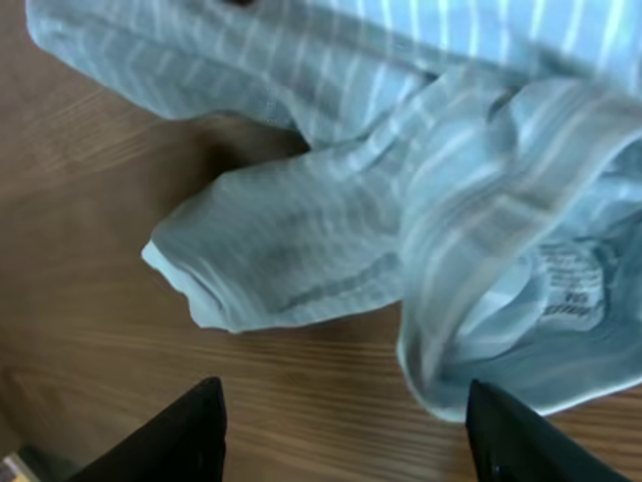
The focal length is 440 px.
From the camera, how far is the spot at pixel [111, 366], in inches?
approx. 17.3 inches
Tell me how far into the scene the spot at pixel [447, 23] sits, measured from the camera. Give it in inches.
approx. 5.1 inches
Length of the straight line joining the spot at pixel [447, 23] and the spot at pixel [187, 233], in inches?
approx. 6.4 inches
